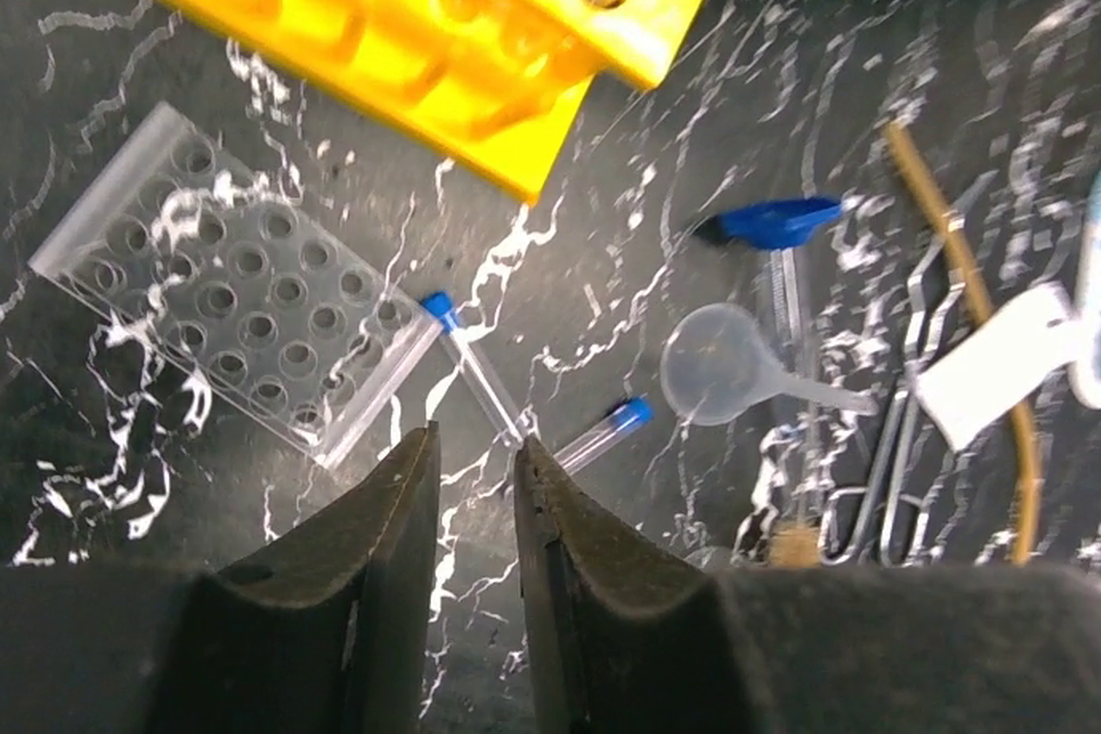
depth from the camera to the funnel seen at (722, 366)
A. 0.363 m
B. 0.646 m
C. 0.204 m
A. 0.363 m
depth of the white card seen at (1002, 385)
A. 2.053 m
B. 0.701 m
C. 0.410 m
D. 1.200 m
C. 0.410 m
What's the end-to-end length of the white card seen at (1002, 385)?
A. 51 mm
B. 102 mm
B. 102 mm
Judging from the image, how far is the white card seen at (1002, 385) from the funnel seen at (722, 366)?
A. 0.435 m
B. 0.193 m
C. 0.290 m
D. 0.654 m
B. 0.193 m
